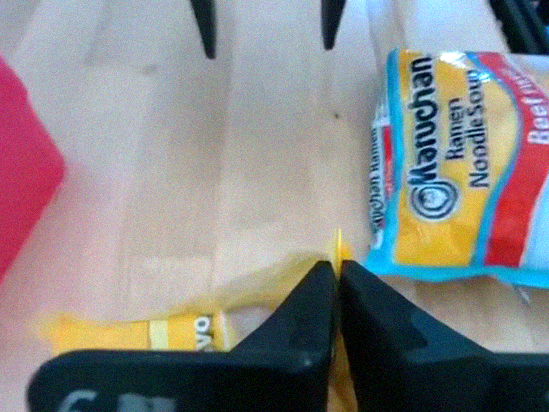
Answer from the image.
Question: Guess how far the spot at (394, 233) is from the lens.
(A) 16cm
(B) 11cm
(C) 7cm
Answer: A

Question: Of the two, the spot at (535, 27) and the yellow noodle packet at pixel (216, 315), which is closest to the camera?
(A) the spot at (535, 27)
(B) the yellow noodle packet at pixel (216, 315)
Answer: B

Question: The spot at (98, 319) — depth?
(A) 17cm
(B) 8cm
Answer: A

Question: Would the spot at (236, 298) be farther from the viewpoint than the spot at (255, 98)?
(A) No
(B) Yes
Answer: A

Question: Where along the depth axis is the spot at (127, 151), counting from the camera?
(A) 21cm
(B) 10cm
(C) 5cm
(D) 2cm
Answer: A

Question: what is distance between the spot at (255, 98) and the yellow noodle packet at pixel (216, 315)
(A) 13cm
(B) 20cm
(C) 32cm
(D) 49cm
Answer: A

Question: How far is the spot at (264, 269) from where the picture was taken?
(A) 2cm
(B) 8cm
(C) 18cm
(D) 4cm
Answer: C

